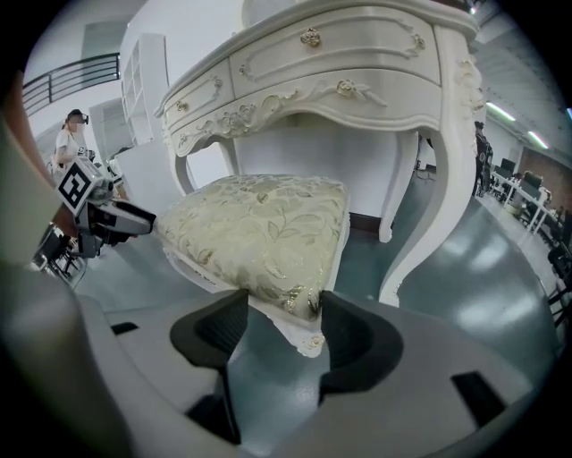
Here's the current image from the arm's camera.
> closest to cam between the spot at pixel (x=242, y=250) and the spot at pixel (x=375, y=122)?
the spot at pixel (x=242, y=250)
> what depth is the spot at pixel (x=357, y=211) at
65.4 centimetres
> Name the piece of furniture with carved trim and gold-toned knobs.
It is an ornate white table with drawers, like a dressing table or desk.
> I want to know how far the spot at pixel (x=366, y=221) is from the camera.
63.2 centimetres
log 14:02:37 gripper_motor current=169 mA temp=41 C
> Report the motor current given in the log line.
The motor current is 169 mA.
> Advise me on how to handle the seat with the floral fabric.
Hold it firmly by its solid white frame rather than pulling on the fabric, and move it slowly so it doesn't knock the table legs.
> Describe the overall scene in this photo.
A gripper with black fingertips is at the edge of a cushioned seat, which is partly under an ornate white table with drawers. Another gripper with a black-and-white square marker is on the left. The room has a shiny grey-green floor, with people, desks and ceiling lights in the background.
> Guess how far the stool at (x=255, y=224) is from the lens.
11.6 centimetres
